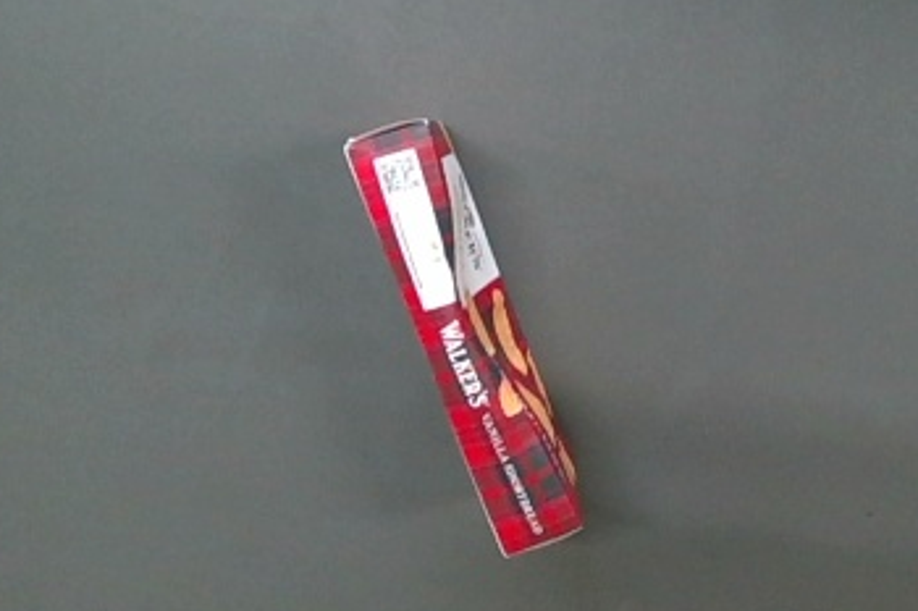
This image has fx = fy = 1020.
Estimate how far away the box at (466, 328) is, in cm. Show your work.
True size ≈ 21.2 cm
Edges: (390, 127), (548, 541)
Apparent size = sqrt((548 - 390)^2 + (541 - 127)^2) = 443 px
Distance = focal length * true size / apparent size = 1020 * 21.2 / 443 = 48.8 cm
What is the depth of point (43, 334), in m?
0.572
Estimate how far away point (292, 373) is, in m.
0.579
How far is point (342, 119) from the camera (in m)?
0.557
